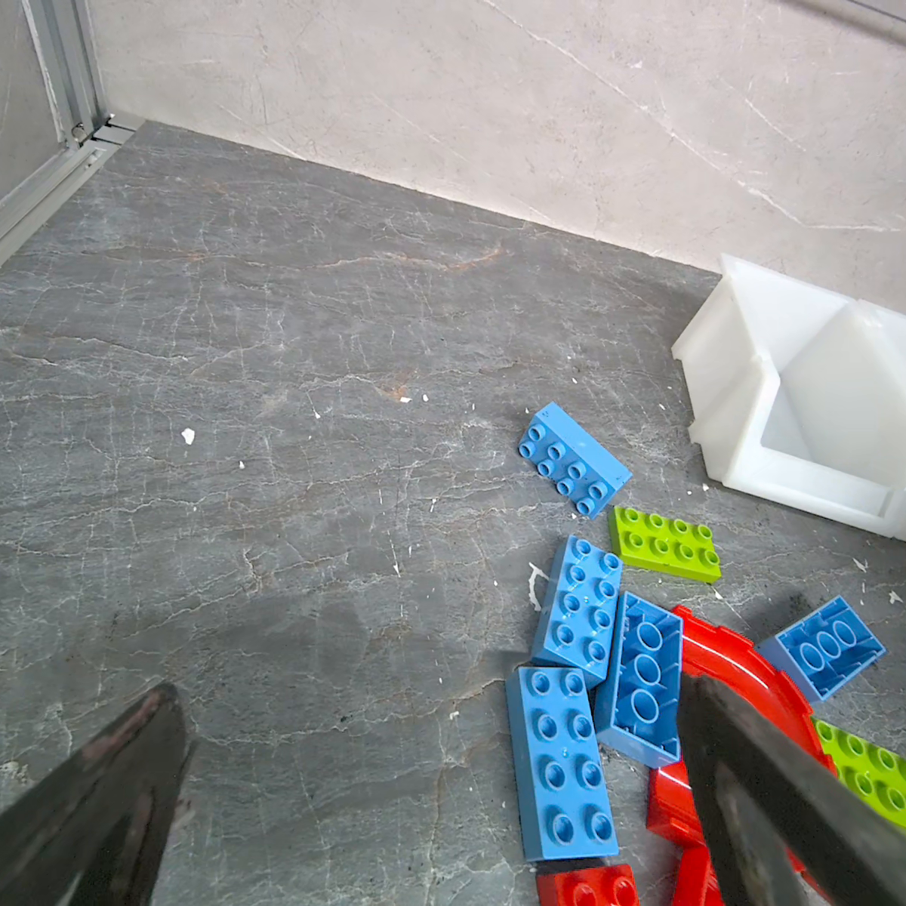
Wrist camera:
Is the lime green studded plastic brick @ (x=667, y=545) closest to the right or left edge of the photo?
right
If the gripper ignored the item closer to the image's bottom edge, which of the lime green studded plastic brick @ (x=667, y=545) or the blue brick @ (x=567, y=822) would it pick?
the lime green studded plastic brick
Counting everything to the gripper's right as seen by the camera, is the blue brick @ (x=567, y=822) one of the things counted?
yes
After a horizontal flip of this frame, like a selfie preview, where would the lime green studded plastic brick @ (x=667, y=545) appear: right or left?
left
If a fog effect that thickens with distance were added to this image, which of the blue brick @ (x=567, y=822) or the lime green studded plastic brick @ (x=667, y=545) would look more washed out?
the lime green studded plastic brick
